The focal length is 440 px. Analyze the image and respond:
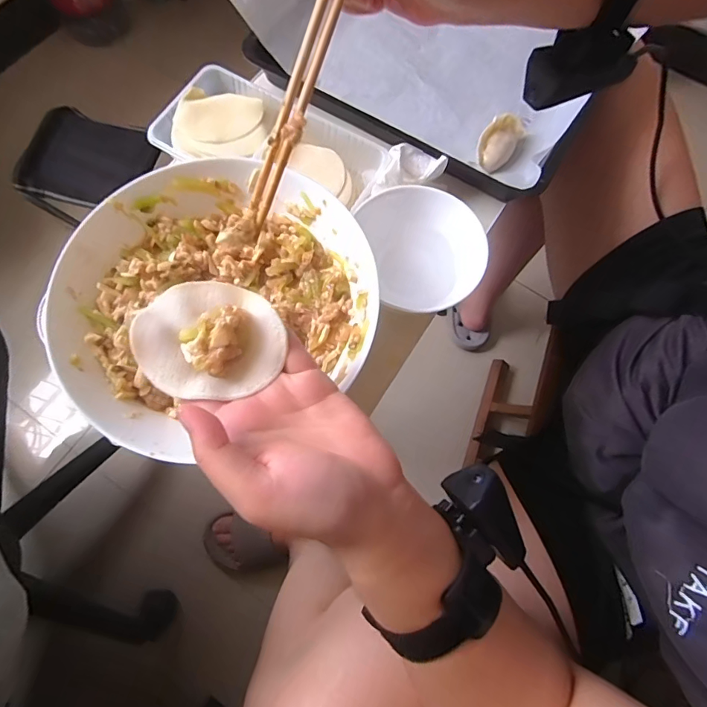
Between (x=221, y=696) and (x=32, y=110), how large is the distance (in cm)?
129.1

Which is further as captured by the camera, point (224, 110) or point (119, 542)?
point (119, 542)

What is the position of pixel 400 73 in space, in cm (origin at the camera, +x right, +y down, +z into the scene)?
(4.8, -29.2, 45.8)

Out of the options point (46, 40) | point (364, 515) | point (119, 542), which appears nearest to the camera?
point (364, 515)

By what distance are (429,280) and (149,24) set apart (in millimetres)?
1367

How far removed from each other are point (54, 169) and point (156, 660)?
83.6cm

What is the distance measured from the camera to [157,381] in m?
0.23

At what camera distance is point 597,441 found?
392 mm

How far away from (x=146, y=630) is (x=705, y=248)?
0.91m

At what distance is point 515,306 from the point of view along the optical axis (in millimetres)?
984

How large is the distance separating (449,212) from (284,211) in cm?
13.6

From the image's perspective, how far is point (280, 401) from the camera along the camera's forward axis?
236mm

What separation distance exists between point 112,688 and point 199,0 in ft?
5.33

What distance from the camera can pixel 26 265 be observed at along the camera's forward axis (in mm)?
1119

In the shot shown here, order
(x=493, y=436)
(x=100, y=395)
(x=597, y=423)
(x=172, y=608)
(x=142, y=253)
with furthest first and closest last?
(x=172, y=608), (x=493, y=436), (x=597, y=423), (x=142, y=253), (x=100, y=395)

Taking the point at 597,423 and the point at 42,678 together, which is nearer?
the point at 597,423

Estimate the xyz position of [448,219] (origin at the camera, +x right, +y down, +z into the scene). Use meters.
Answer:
(0.079, -0.112, 0.368)

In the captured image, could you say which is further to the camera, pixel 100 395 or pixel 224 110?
pixel 224 110

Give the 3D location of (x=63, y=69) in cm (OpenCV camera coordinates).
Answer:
(-71.5, -70.0, 108.4)

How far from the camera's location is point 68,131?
2.538 ft

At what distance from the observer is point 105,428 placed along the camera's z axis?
0.894 feet

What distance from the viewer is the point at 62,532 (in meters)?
0.81

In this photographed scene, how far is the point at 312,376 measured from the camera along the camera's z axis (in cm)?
24.5
